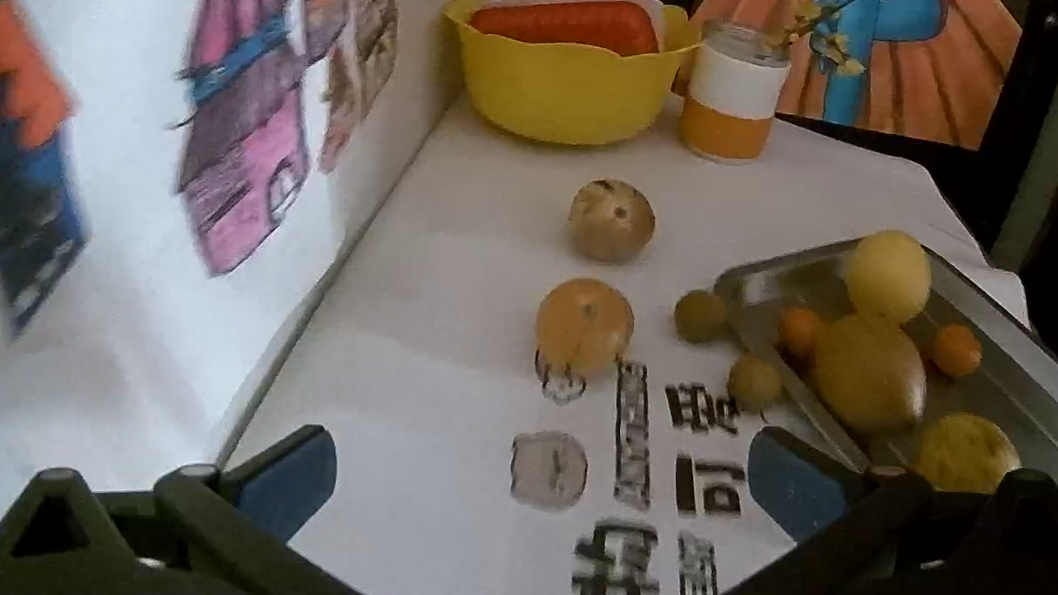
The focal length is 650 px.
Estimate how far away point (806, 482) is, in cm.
11.3
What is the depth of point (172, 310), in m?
0.19
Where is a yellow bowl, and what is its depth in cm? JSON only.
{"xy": [548, 93], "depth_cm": 45.4}
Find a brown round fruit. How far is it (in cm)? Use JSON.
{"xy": [611, 219], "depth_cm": 37.2}
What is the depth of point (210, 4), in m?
0.17
